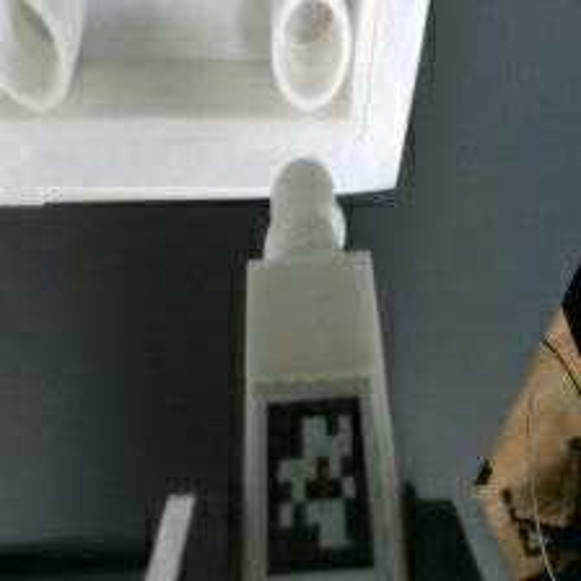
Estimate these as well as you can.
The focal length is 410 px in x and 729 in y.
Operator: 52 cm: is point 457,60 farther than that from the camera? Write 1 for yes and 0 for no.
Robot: 0
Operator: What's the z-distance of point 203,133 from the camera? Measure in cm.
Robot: 18.4 cm, roughly.
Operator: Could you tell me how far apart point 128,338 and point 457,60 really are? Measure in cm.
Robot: Looks like 23.1 cm.
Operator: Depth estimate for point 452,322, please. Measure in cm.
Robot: The camera is 30.6 cm from point 452,322.
